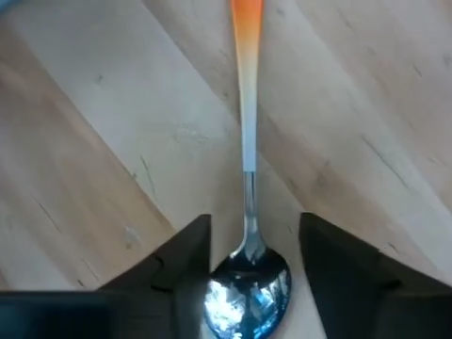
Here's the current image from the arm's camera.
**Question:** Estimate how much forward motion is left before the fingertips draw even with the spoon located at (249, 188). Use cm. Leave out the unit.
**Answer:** 0.9

